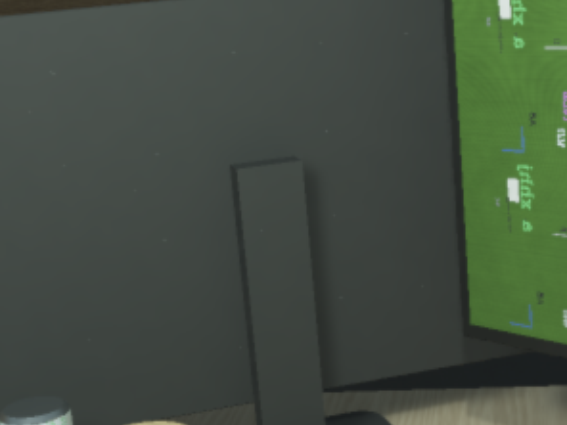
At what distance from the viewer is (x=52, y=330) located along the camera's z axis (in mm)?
1049

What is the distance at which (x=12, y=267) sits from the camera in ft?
3.382

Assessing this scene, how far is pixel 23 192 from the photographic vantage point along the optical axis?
40.26 inches

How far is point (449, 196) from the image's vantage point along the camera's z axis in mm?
1119
